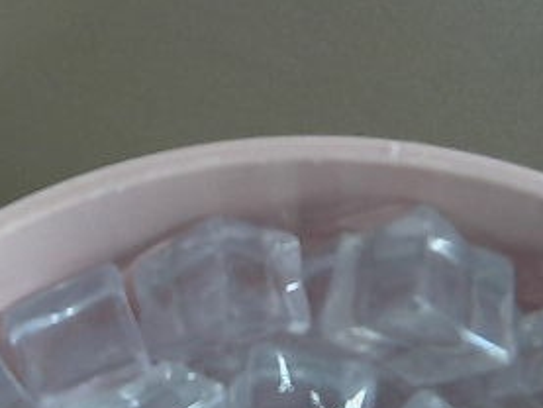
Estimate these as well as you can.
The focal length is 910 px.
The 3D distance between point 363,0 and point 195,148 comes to 5.8 cm.
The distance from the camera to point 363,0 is 23.4 cm.
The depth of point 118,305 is 17.5 cm.
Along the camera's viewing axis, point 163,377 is 17.4 cm out.
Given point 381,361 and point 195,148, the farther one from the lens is point 195,148.
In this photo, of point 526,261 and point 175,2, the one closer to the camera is point 526,261.
